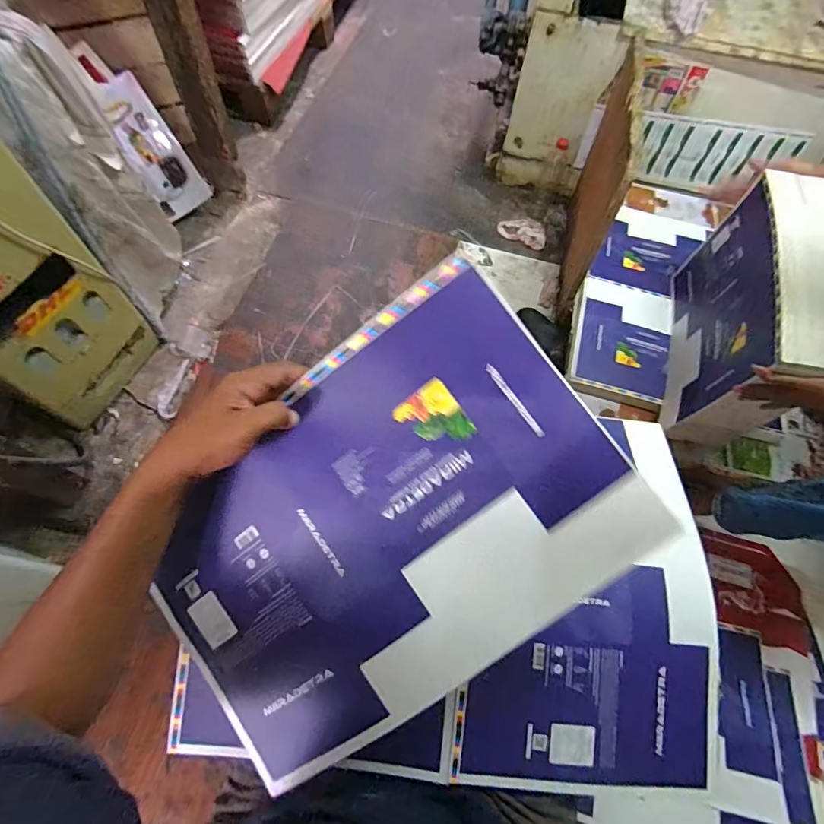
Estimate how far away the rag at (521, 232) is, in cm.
132.4
